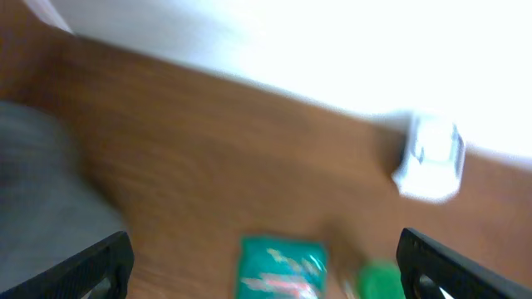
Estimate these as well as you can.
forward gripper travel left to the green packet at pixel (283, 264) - 231 millimeters
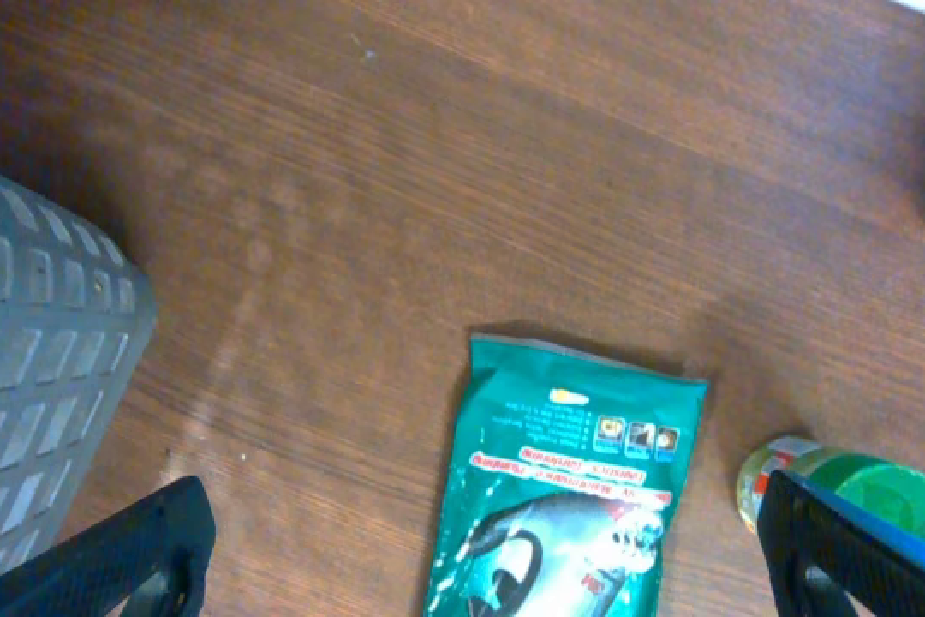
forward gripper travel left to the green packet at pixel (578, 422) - 181 millimeters
